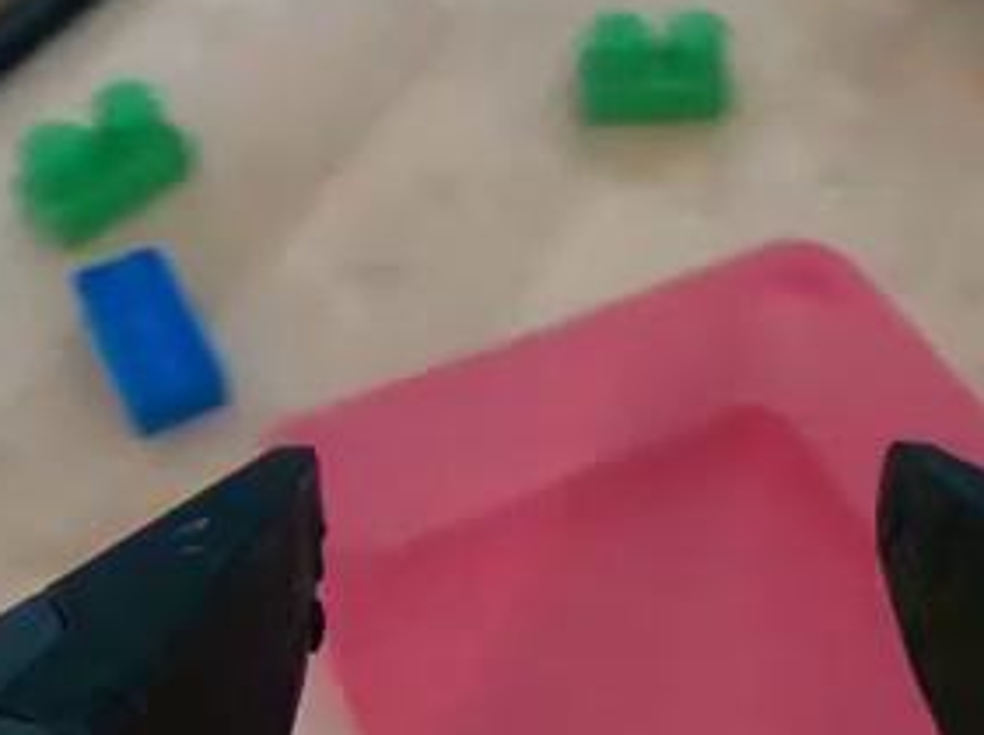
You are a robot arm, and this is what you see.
Please say whether the green block at pixel (99, 166) is narrow enough for gripper fingers that open to 0.08 m. (Y/N) Y
answer left or right: which way must the green block at pixel (99, 166) move to be horizontally centred in the image? Right
